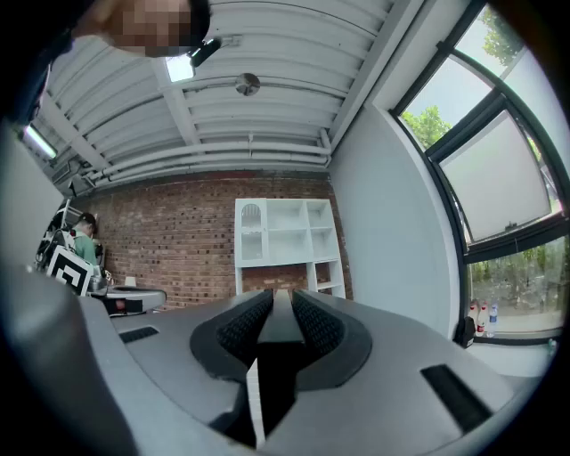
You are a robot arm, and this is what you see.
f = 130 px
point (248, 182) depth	1.427 meters.
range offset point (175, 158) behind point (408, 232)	0.501 meters.
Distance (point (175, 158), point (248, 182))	0.915 meters.
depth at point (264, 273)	1.252 meters.
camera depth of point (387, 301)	0.794 meters.
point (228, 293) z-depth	1.135 meters.
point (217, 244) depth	1.233 meters.
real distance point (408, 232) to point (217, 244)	1.547 meters.
